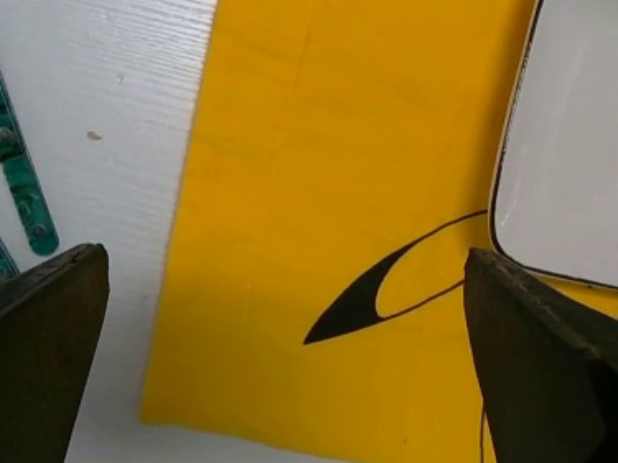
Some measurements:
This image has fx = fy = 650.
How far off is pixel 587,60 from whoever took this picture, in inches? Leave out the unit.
12.2
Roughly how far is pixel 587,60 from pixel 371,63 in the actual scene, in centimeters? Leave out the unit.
10.5
